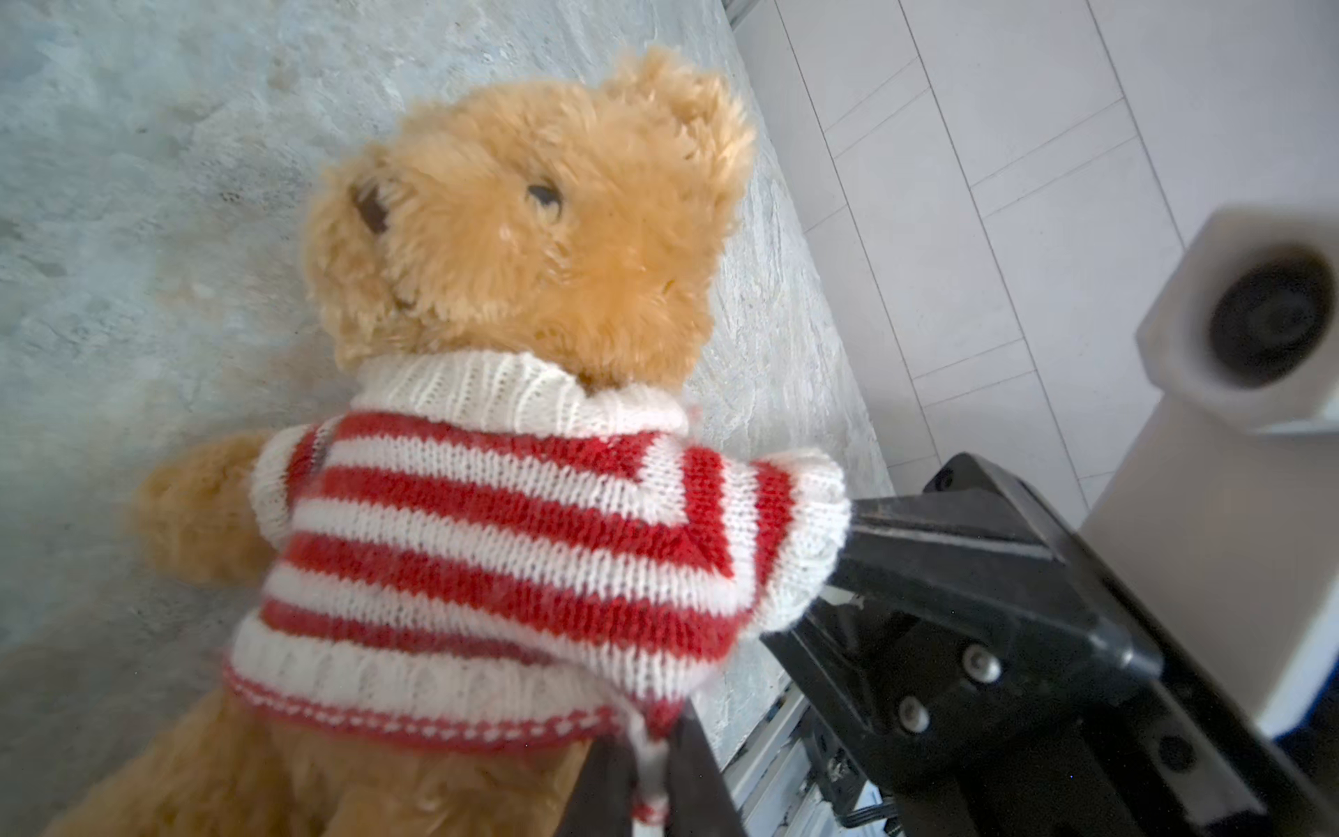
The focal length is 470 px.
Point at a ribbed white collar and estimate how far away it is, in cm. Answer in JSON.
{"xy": [476, 390], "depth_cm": 9.5}
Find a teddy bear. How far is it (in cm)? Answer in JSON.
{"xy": [513, 562], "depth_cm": 8.5}
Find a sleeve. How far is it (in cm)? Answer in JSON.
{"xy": [290, 457], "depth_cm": 11.7}
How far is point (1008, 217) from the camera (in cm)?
53.0
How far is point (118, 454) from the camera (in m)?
0.145
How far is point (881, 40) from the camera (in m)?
0.575
